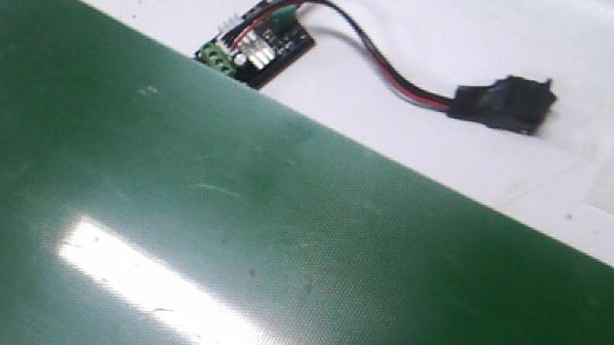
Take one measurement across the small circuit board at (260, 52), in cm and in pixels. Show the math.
Actual size ≈ 3.3 cm
Edges: (233, 18), (276, 73)
Size in the image = √((276 − 233)² + (73 − 18)²) = 70 px
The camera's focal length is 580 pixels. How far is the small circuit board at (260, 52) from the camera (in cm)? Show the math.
Distance = focal length × actual size / size in the image = 580 × 3.3 / 70 = 27.3 cm
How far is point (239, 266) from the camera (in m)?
0.192
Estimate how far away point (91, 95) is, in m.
0.212
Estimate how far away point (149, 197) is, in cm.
20.1
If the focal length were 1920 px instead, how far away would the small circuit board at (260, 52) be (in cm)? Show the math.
Distance = focal length × actual size / size in the image = 1920 × 3.3 / 70 = 90.5 cm
